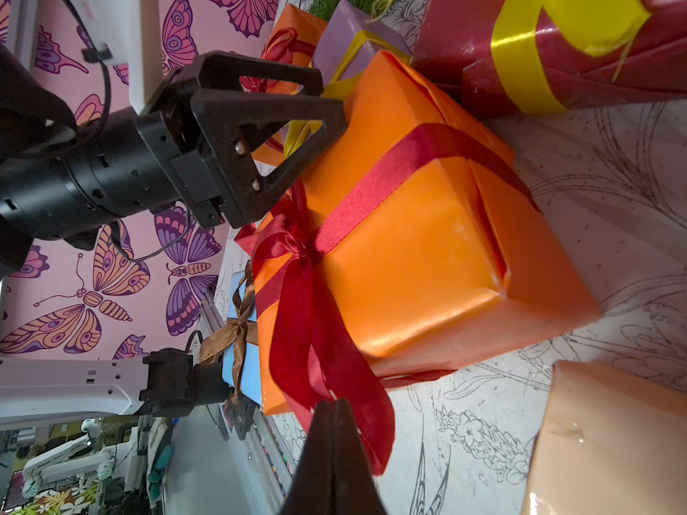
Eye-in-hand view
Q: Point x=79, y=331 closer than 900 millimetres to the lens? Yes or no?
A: Yes
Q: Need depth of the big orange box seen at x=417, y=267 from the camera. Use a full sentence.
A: The range from the camera to the big orange box seen at x=417, y=267 is 114 millimetres.
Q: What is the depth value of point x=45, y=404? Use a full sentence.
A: In this image, the depth of point x=45, y=404 is roughly 333 millimetres.
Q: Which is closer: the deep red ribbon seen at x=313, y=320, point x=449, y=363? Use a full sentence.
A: In this photo, of the deep red ribbon seen at x=313, y=320 and point x=449, y=363, the one closer to the camera is the deep red ribbon seen at x=313, y=320.
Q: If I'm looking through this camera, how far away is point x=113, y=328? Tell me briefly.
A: Point x=113, y=328 is at a depth of 668 millimetres.
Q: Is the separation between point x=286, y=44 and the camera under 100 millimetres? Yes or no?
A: No
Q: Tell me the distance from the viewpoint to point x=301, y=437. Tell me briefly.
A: The depth of point x=301, y=437 is 347 millimetres.
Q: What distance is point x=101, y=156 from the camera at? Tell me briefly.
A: The distance from the camera to point x=101, y=156 is 155 millimetres.
